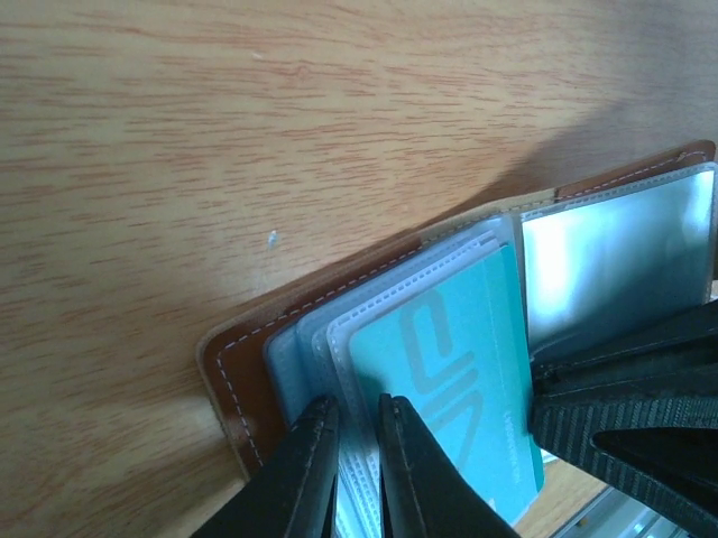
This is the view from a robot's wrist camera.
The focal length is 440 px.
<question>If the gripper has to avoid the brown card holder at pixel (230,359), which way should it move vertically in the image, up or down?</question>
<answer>down</answer>
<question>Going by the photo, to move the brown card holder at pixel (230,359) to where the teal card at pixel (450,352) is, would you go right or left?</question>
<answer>right</answer>
